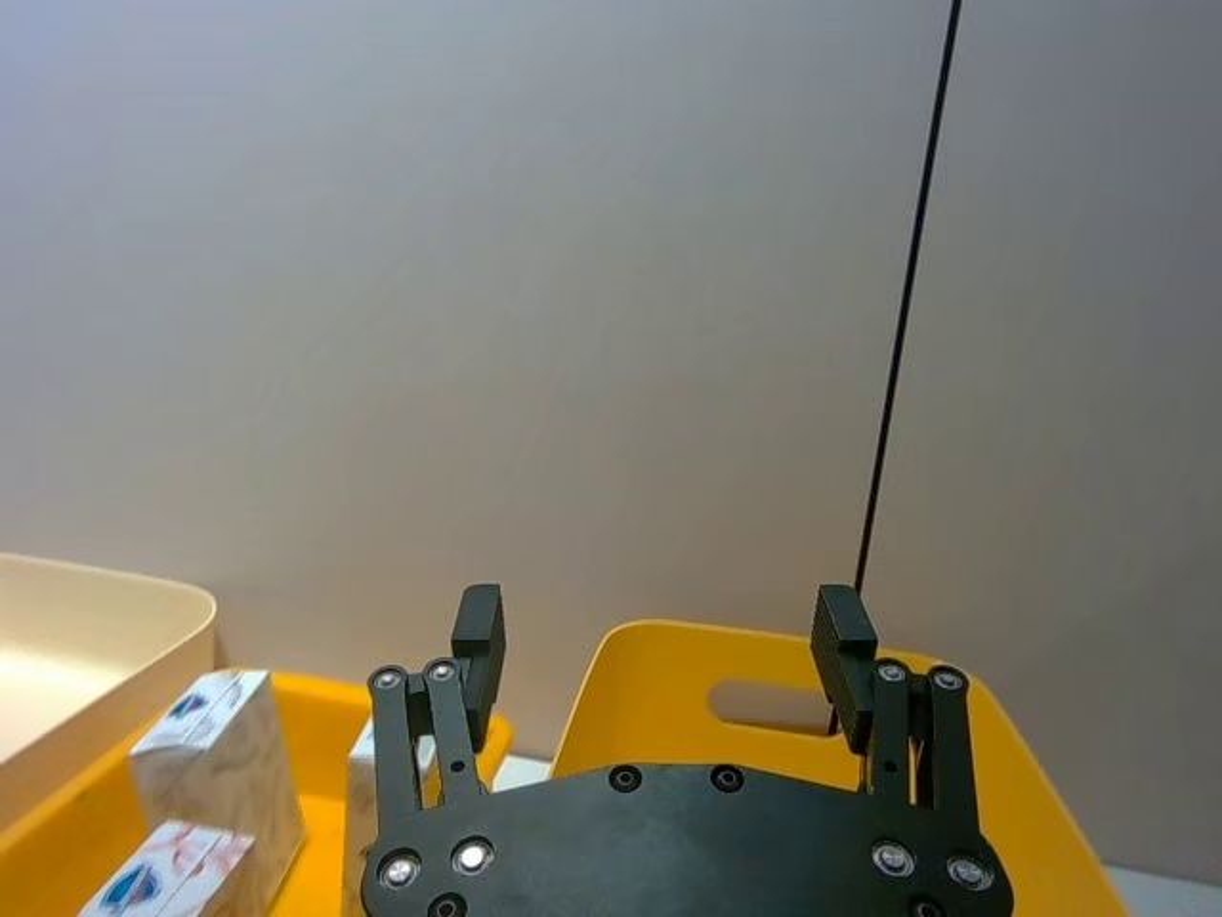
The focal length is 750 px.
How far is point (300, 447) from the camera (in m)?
0.461
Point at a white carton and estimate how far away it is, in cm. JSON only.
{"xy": [210, 765], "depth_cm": 31.2}
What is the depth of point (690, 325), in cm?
39.7
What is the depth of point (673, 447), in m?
0.416
